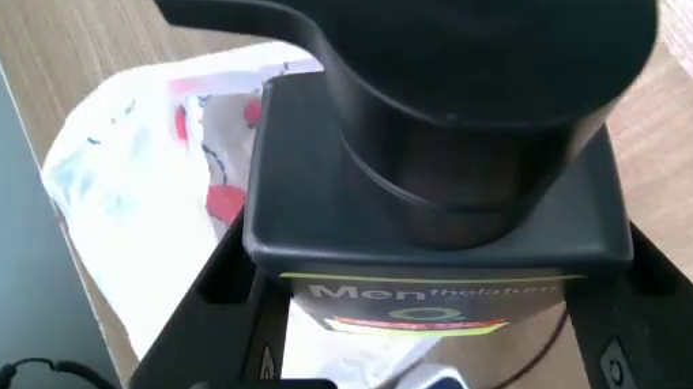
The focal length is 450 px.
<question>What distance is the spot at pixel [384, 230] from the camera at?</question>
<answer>Approximately 2.9 inches</answer>
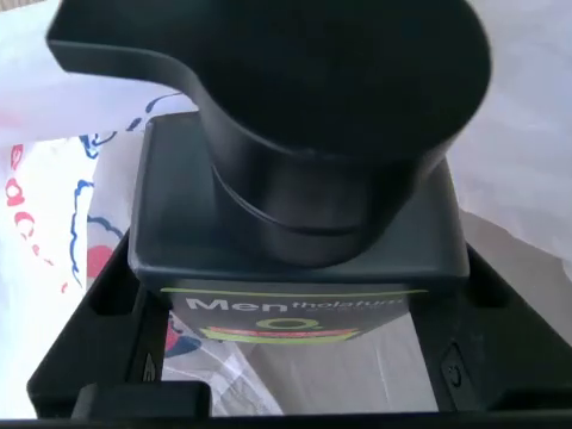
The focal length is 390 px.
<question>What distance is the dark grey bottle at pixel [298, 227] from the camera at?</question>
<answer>Approximately 2.2 inches</answer>
